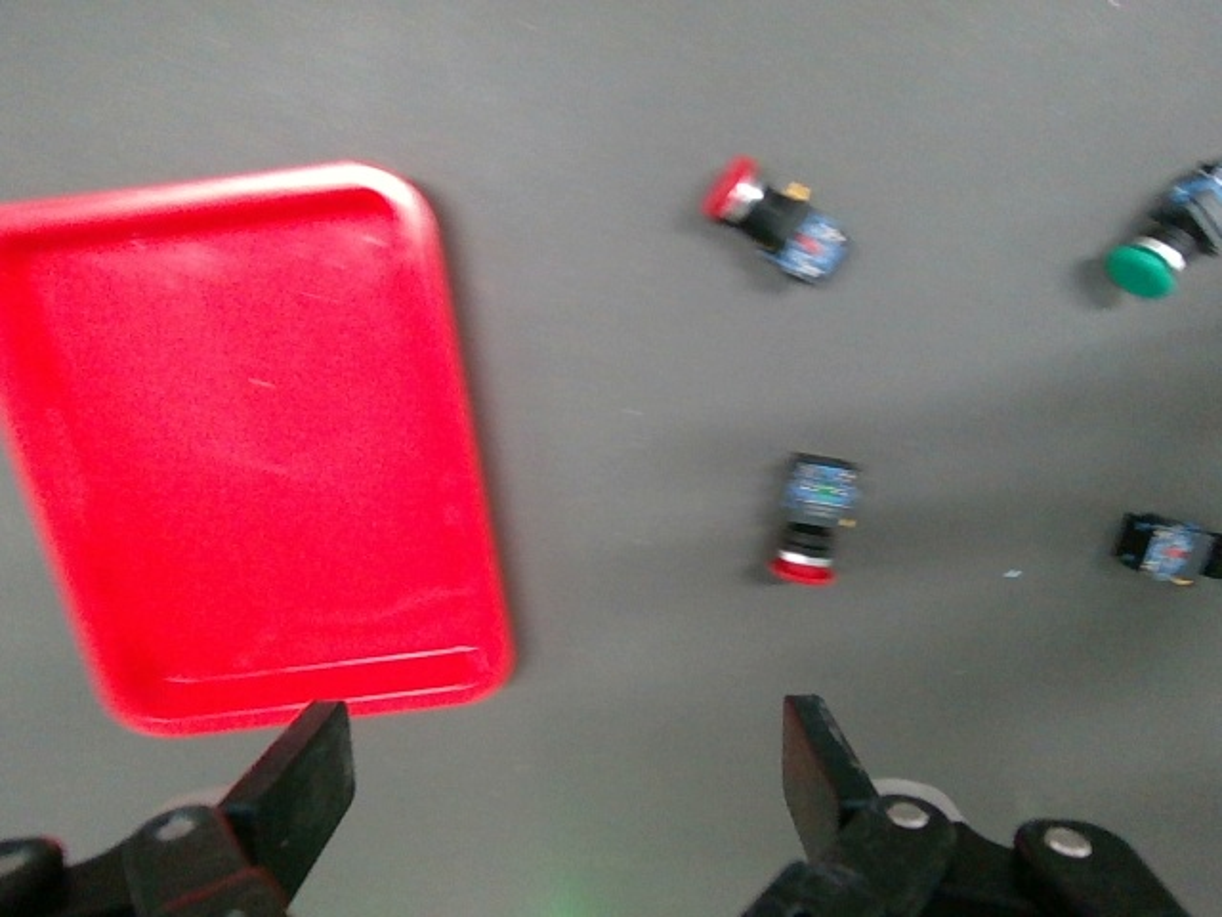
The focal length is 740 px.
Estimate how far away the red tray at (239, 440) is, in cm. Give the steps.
True size ~ 26.9 cm
Opposite edges: (24, 479), (473, 424)
Apparent size = sqrt((473 - 24)**2 + (479 - 424)**2) = 452 px
Depth = focal length * true size / apparent size = 740 * 26.9 / 452 = 44.0 cm
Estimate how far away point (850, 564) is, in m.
0.49
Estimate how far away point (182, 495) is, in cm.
46.4
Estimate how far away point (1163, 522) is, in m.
0.46
